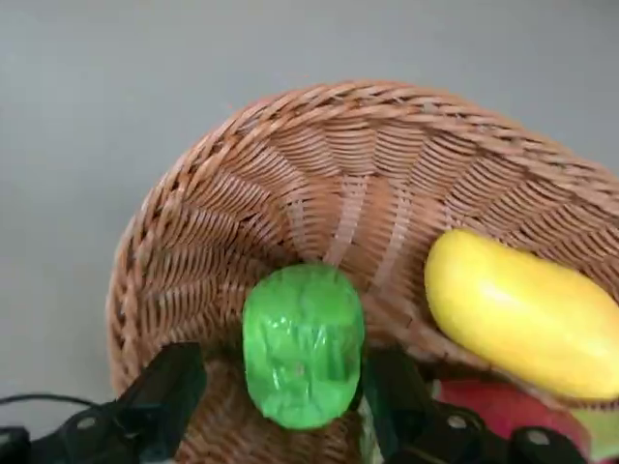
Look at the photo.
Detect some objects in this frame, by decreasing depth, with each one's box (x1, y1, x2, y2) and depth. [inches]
1. woven wicker basket: [106, 82, 619, 464]; 8.7 in
2. yellow mango: [425, 230, 619, 400]; 6.9 in
3. red and green fruit: [433, 380, 591, 456]; 6.8 in

